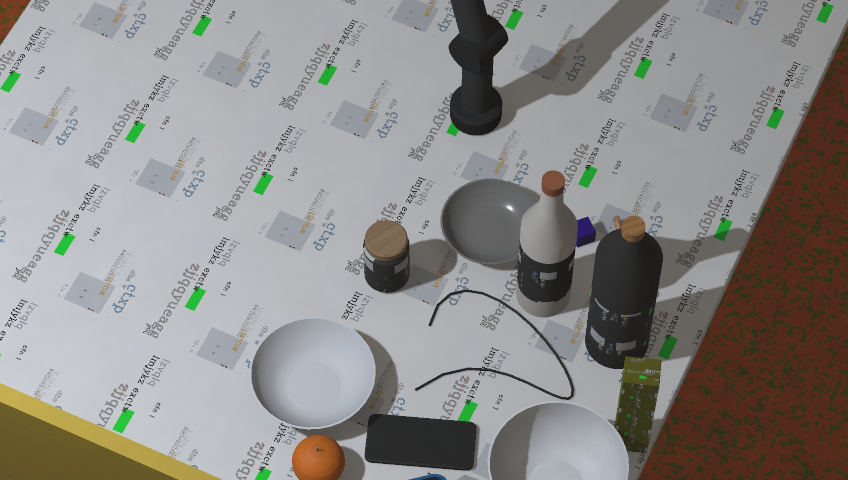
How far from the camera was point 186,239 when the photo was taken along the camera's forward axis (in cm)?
341.7

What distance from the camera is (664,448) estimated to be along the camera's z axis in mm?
3960

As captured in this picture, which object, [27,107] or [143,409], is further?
[27,107]

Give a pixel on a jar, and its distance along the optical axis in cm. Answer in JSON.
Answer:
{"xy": [386, 256], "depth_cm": 328.6}

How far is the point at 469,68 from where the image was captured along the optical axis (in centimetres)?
336.8

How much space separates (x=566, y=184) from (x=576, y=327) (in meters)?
0.23

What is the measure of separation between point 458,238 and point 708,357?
0.79 metres

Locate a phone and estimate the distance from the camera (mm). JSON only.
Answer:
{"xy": [420, 442], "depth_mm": 3247}

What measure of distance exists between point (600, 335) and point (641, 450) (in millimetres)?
164

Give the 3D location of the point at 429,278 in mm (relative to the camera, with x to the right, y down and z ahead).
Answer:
(8, 54, 3386)

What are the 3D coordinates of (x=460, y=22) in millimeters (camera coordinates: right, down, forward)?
(50, -299, 3313)

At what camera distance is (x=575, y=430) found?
3.23 m

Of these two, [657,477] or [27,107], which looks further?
[657,477]

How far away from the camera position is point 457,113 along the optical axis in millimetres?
3485

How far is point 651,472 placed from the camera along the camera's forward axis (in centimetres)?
393.8

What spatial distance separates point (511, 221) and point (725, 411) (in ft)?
2.45

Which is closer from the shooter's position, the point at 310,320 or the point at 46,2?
the point at 310,320

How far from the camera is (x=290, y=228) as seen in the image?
342.7 centimetres

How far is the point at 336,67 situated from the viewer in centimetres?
356.8
